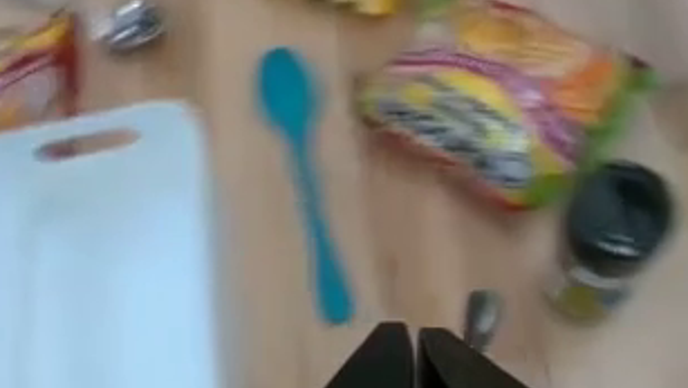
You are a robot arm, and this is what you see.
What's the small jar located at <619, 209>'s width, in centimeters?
My estimate is 3.6 cm.

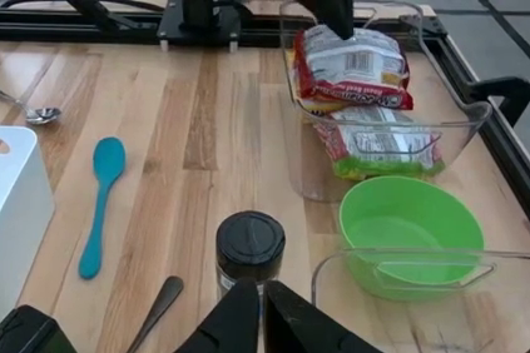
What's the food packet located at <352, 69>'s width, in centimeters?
My estimate is 12.8 cm.

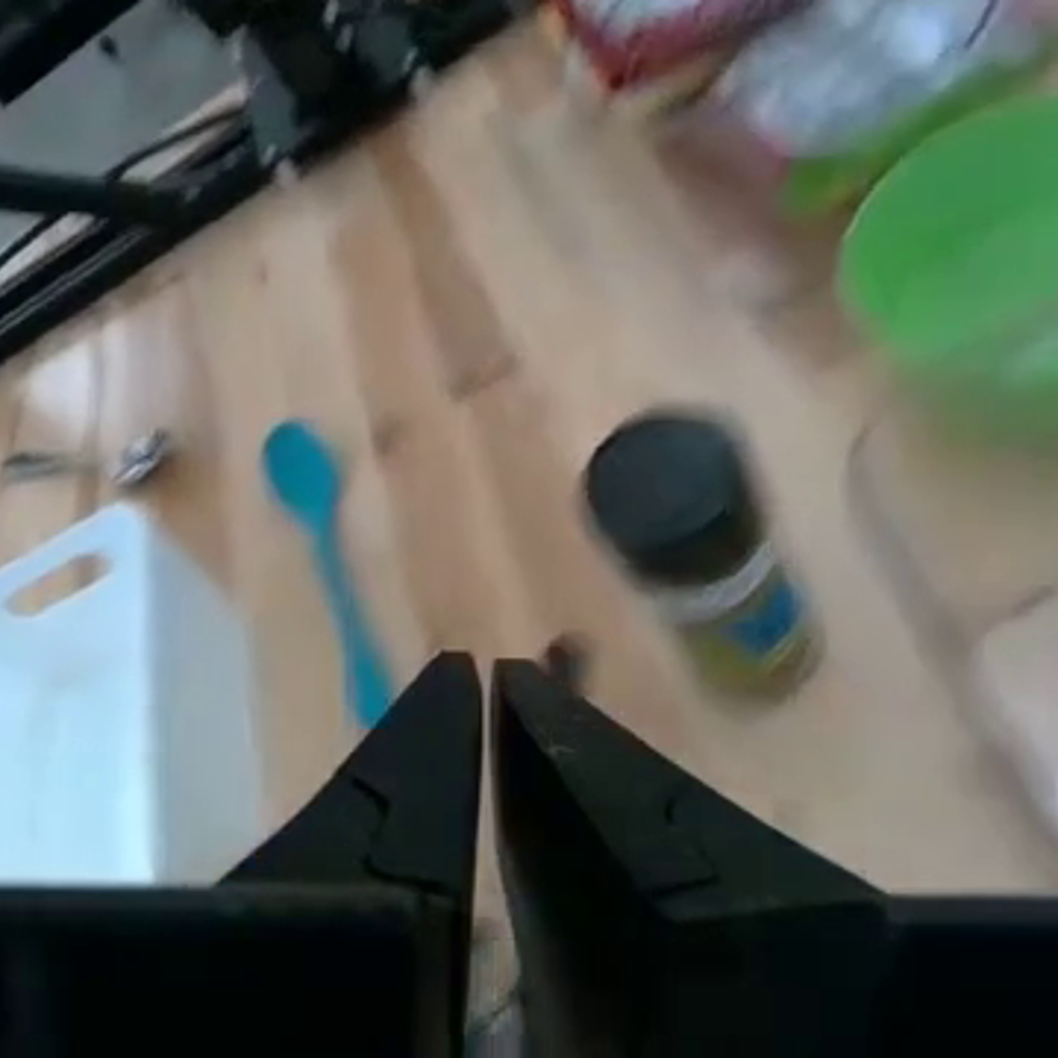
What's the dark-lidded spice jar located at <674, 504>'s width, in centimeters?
My estimate is 3.4 cm.

